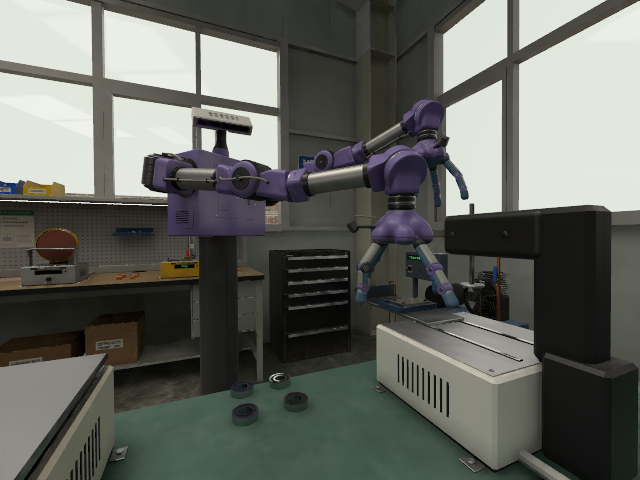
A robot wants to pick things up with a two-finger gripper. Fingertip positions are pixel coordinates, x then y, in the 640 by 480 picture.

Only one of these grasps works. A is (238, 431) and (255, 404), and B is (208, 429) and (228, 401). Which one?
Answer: A

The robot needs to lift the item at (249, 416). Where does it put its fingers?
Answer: [[224, 420], [265, 413]]

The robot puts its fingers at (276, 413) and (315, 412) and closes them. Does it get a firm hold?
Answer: No

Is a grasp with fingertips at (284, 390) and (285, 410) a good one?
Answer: No

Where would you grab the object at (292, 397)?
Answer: [[277, 405], [314, 403]]

